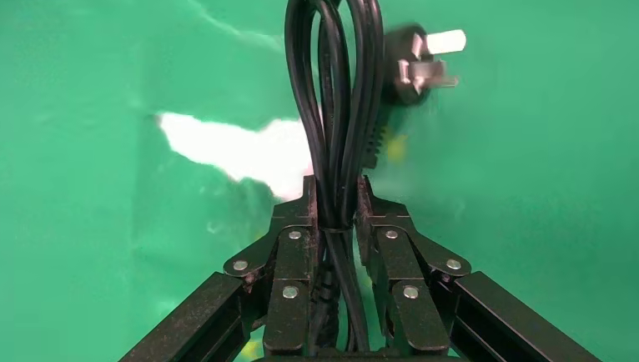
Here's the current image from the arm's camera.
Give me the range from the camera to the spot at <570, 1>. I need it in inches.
8.7 inches.

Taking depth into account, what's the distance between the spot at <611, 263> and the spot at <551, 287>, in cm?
3.6 centimetres.

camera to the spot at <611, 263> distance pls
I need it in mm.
215 millimetres.

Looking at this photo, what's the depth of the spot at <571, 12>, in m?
0.220 metres.

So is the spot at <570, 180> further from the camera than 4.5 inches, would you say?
Yep.

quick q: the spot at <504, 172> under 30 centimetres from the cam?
Yep.

